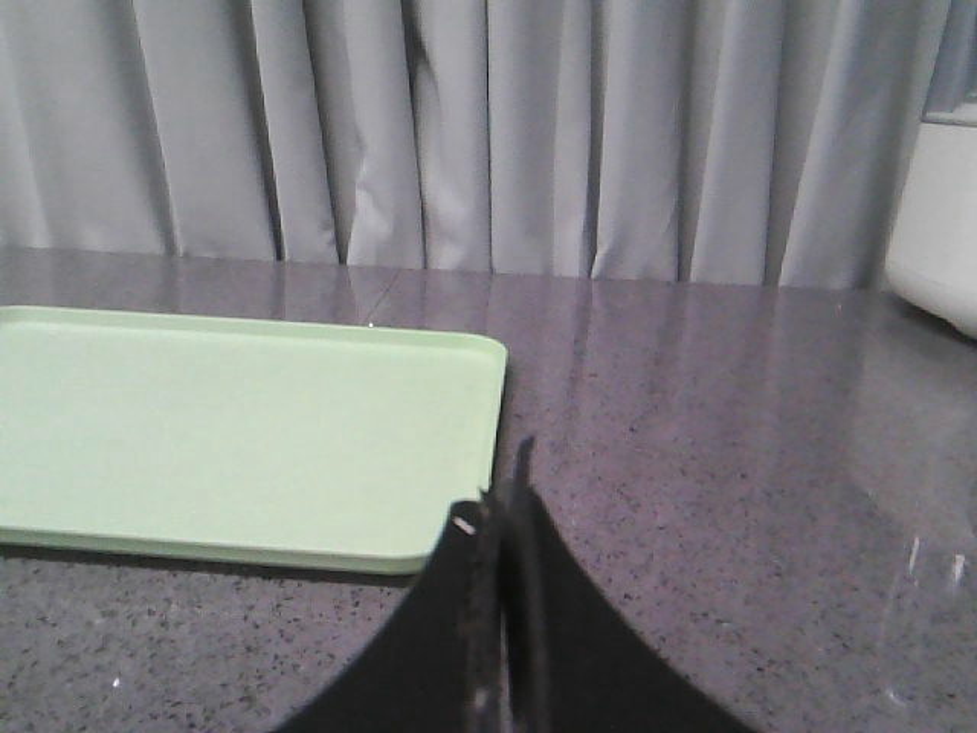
In the left-right direction, the light-green tray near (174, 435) is displaced from the claw by 0.162 meters left.
In the pointing direction, the distance still to close between the jaws and the light-green tray is 0.246 meters.
